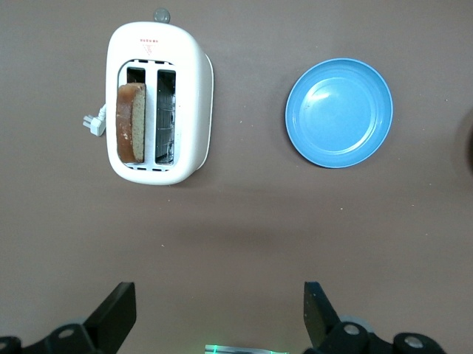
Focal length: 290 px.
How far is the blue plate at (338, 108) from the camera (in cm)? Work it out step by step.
Real size ~ 19.8 cm
Edges: (339, 58), (339, 167)
Size in the image = 167 - 58 = 109 px
Distance from the camera = focal length * real size / size in the image = 290 * 19.8 / 109 = 52.7 cm
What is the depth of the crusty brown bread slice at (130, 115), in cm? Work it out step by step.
Real size ~ 9.8 cm
Edges: (129, 161), (131, 83)
Size in the image = sqrt((131 - 129)**2 + (161 - 83)**2) = 78 px
Distance from the camera = focal length * real size / size in the image = 290 * 9.8 / 78 = 36.4 cm
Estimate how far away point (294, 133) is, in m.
0.539
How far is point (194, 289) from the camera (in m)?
0.624
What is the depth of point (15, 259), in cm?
61.3
